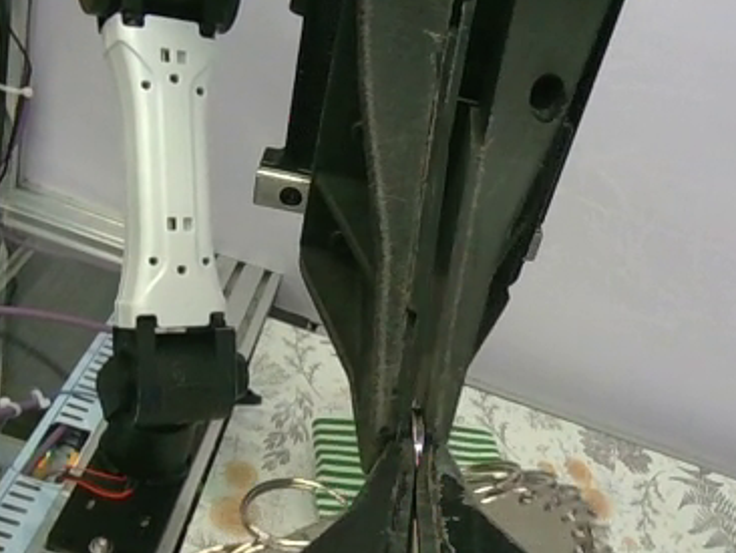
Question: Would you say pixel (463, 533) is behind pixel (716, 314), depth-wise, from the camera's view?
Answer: Nope.

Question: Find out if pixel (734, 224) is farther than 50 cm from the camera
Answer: Yep.

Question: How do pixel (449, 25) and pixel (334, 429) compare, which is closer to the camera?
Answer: Pixel (449, 25).

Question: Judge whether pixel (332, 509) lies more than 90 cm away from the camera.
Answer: Nope.

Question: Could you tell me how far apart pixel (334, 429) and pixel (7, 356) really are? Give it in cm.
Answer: 28.8 cm.

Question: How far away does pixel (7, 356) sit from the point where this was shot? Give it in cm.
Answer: 69.1 cm.

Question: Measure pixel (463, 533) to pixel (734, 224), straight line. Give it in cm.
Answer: 76.9 cm.

